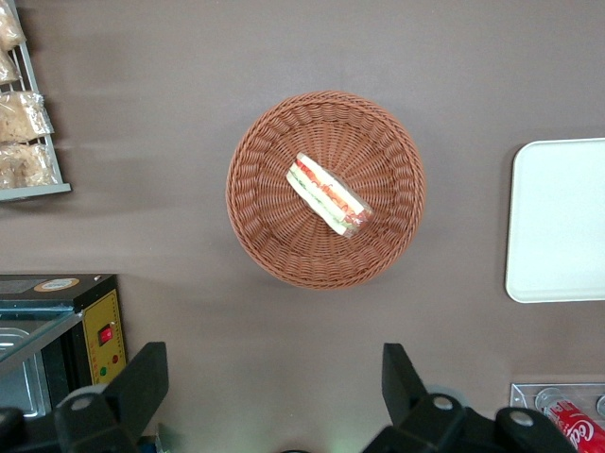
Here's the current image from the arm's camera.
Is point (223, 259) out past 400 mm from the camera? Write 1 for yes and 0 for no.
1
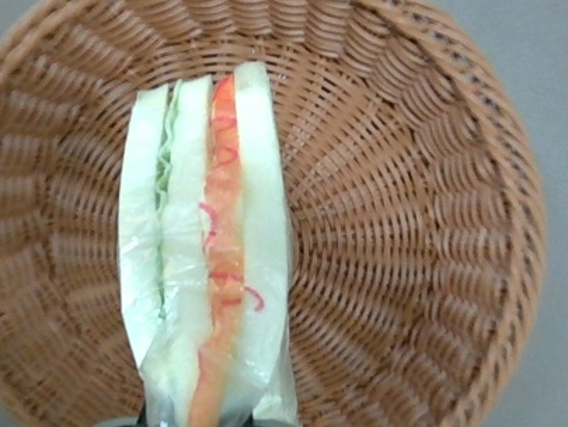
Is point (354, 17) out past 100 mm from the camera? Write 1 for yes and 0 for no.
1
